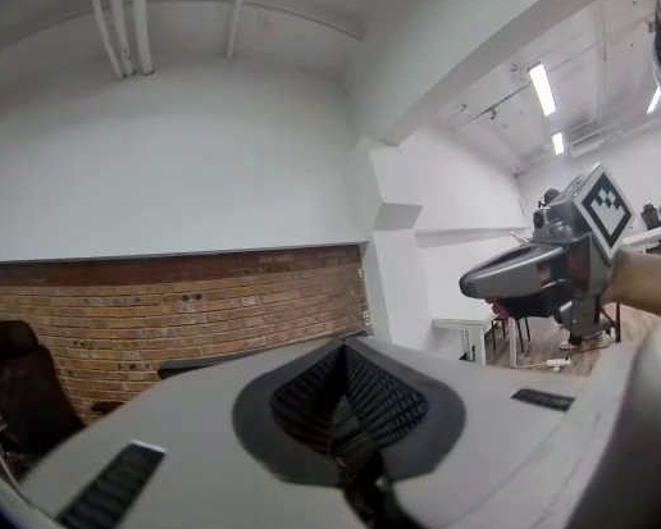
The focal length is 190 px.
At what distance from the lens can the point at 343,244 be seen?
1176mm

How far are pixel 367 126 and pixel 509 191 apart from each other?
379.0 cm

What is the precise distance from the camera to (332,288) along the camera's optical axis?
3.850 feet

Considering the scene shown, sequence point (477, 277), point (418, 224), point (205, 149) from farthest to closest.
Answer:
point (418, 224) > point (205, 149) > point (477, 277)

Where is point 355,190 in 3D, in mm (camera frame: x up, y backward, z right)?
(490, -1207, 166)

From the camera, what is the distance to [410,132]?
101.8 cm

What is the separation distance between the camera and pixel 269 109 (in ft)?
3.276

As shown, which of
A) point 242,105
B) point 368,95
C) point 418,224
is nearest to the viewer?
point 242,105

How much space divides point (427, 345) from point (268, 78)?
7.407 ft

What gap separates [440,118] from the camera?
184.5 cm

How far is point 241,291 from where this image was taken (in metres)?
0.954

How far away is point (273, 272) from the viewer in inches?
40.63

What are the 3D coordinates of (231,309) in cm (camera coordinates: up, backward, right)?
(-23.7, -92.3, -50.5)

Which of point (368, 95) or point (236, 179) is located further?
point (368, 95)

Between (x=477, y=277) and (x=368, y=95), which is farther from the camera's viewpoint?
(x=368, y=95)

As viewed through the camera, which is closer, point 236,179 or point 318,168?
point 236,179

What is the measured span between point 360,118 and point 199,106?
42.92 inches

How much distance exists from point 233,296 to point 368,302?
2.688ft

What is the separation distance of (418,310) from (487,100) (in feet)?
8.787

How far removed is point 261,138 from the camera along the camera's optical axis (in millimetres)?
969

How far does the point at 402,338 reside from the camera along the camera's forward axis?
1.156m

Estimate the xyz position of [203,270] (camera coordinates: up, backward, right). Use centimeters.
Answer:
(-4.3, -87.6, -64.2)

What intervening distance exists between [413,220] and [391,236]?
218mm
